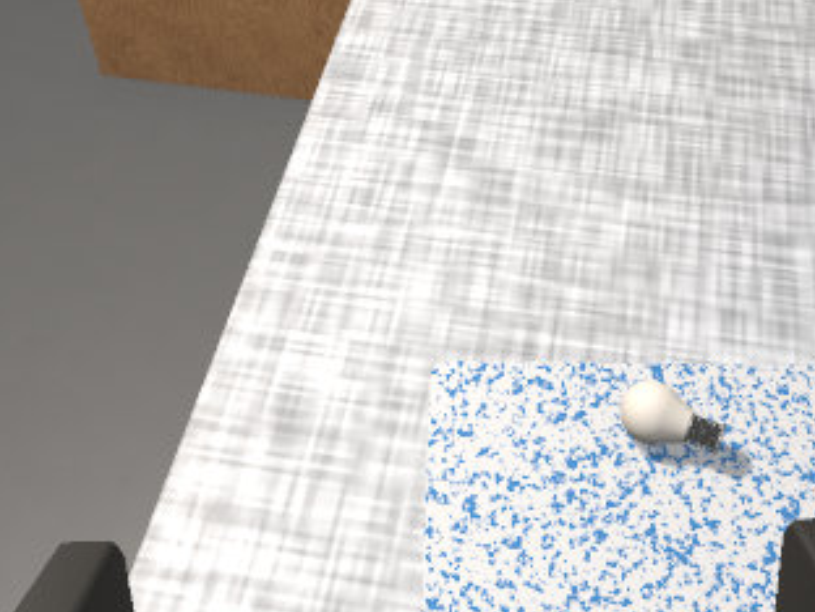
(1) distance gripper fingertips→the bulb?
Solution: That's about 37.6 centimeters.
(2) Which way is the spot at <771, 435> from the gripper, left or right?
Solution: I'm going with right.
(3) Please tell me the depth of the spot at <771, 435> as seen from the camera.
Solution: Somewhere near 48.7 centimeters.
